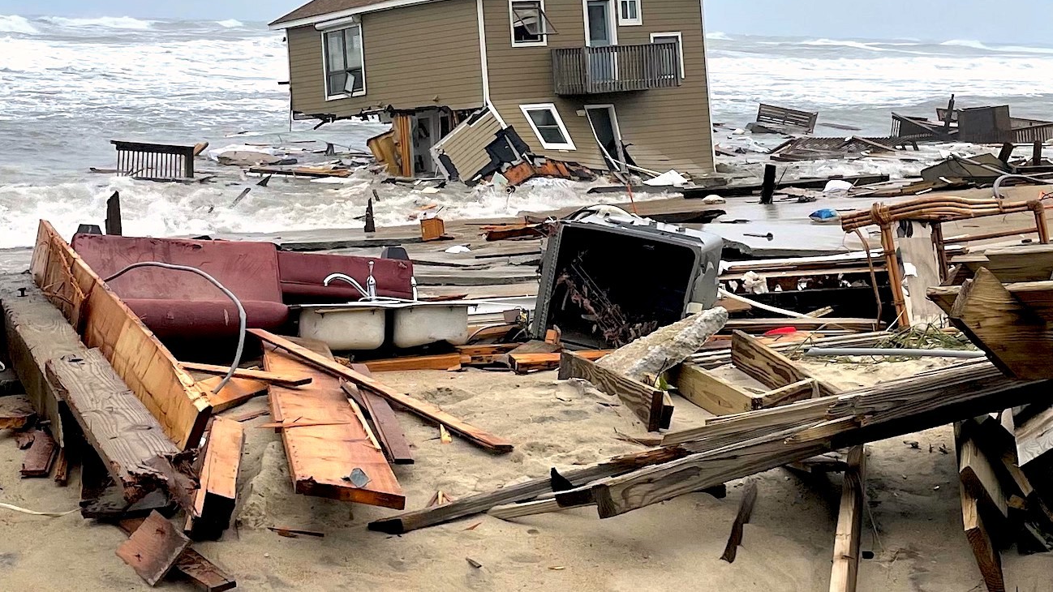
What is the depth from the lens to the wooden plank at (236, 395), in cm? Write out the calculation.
Edges: (211, 405), (266, 383)
True size parallel to the image plane ≈ 28.4 cm
Apparent size = √((266 - 211)² + (405 - 383)²) = 59 px
Focal length ≈ 1190 px
Depth = focal length · true size / apparent size = 1190 · 28.4 / 59 = 572.8 cm
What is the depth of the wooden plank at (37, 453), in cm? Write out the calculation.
Edges: (43, 429), (35, 477)
True size parallel to the image plane ≈ 20.1 cm
Apparent size = √((43 - 35)² + (477 - 429)²) = 49 px
Depth = focal length · true size / apparent size = 1190 · 20.1 / 49 = 488.1 cm
